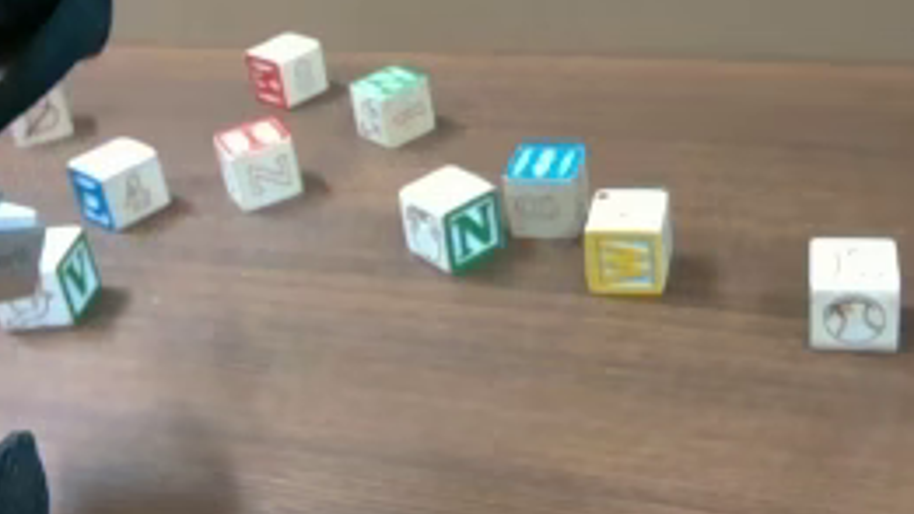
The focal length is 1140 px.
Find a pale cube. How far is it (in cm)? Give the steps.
Location: (852, 263)
Endpoints: (854, 239), (854, 351)
Span in pixels = 351 − 239 = 112 px
True span ≈ 3.9 cm
Distance from the camera = focal length × true span ÷ span in pixels = 1140 × 3.9 ÷ 112 = 39.7 cm
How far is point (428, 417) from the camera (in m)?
0.39
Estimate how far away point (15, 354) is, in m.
0.44
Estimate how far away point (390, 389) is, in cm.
40.4
